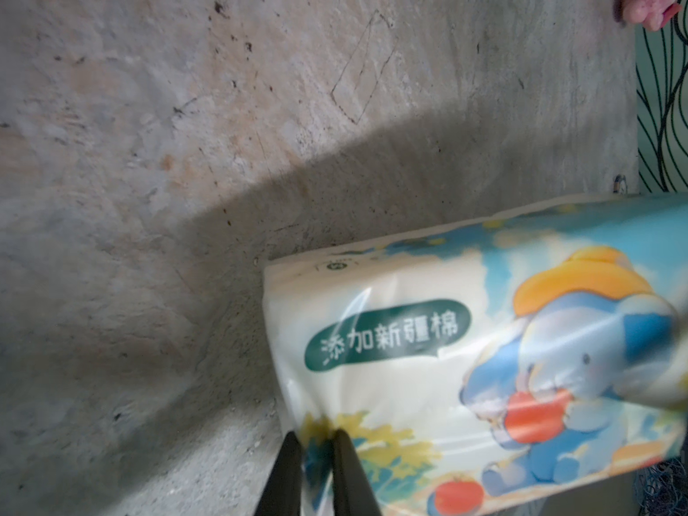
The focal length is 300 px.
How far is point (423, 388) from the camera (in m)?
0.089
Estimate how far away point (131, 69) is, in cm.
9.8
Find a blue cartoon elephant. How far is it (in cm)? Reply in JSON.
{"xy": [583, 350], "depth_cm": 9.0}
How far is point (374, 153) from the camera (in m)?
0.154
